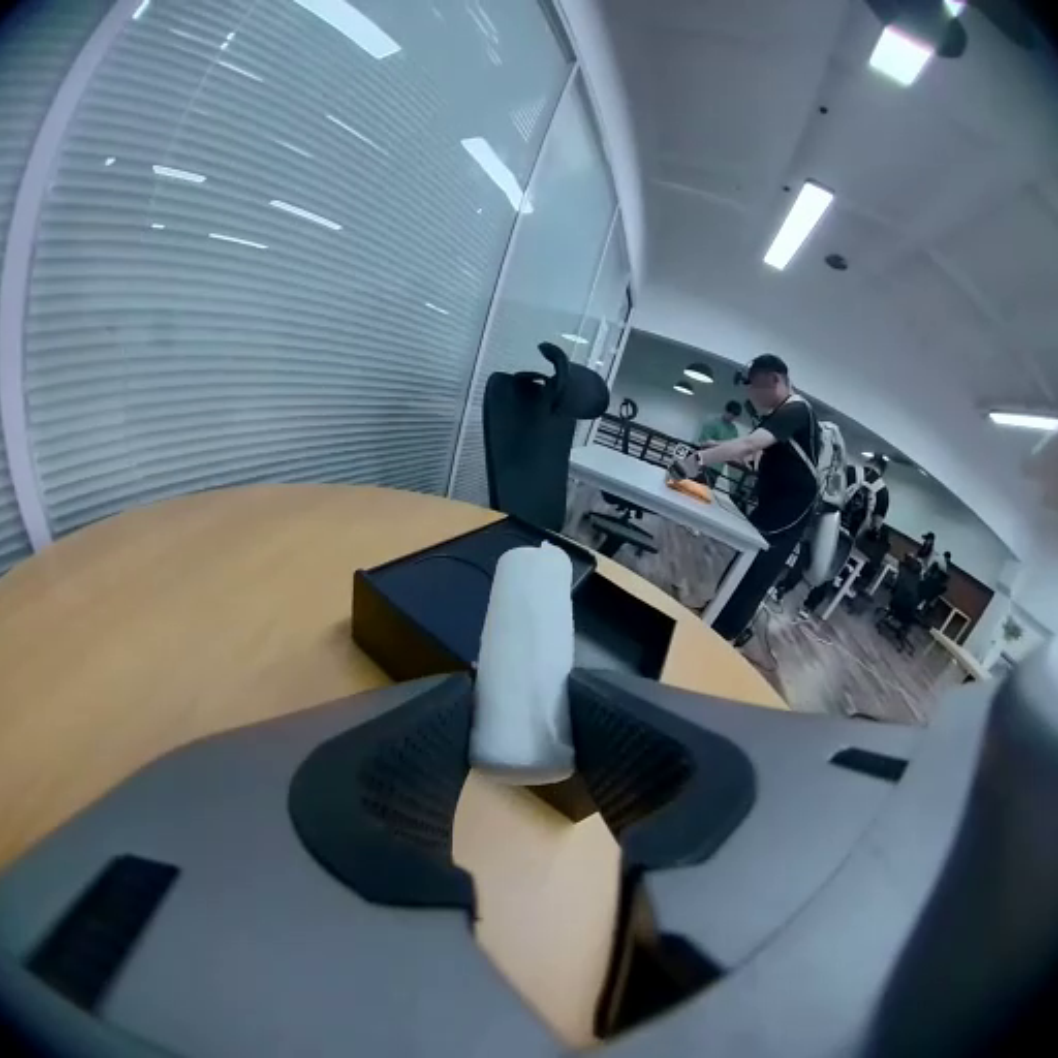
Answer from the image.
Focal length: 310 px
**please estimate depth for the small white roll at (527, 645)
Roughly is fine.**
About 4 inches

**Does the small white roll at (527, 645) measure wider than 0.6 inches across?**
Yes

